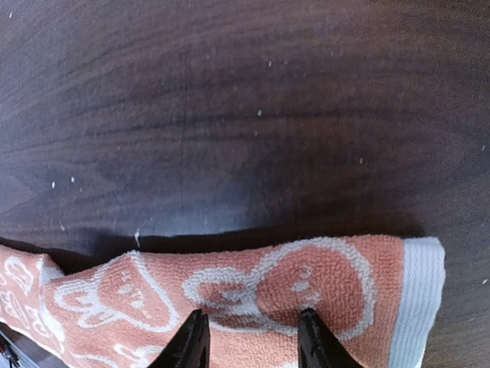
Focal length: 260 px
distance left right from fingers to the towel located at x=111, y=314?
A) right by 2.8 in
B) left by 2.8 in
B
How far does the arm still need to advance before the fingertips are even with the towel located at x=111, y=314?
0.4 in
